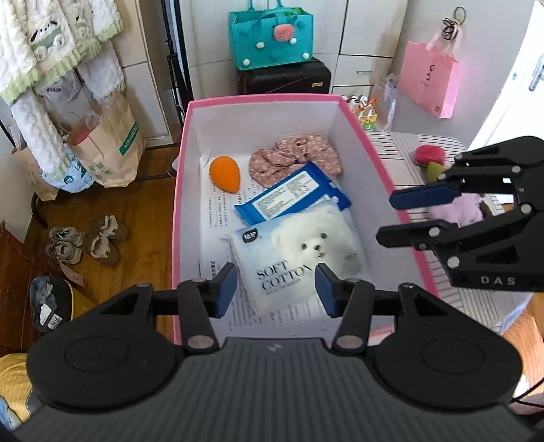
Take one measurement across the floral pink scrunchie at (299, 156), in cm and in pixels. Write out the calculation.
Actual span ≈ 12.6 cm
Edge pixels: (248, 166), (337, 154)
Span in the image = √((337 − 248)² + (166 − 154)²) = 90 px
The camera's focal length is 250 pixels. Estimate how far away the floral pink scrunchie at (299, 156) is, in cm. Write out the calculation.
Distance from the camera = focal length × actual span ÷ span in the image = 250 × 12.6 ÷ 90 = 35.0 cm
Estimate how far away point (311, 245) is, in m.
0.271
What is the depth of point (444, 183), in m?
0.150
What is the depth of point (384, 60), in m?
1.069
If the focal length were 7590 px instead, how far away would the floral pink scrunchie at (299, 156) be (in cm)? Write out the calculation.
Distance from the camera = focal length × actual span ÷ span in the image = 7590 × 12.6 ÷ 90 = 1062.6 cm
